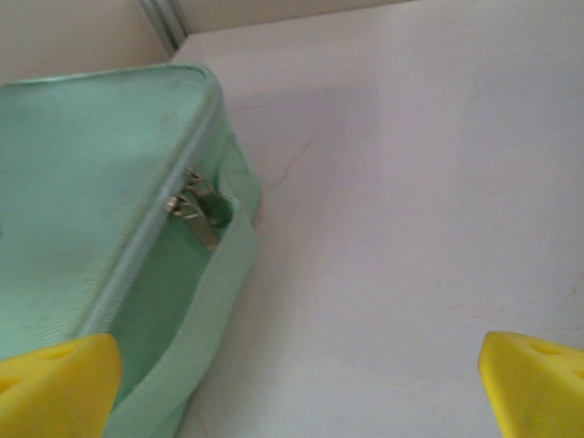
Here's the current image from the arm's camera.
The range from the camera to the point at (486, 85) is 280 mm.
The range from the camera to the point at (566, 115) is 241 mm.
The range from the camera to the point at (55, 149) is 192 mm.
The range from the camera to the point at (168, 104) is 190 mm.
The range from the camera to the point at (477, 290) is 184 mm.
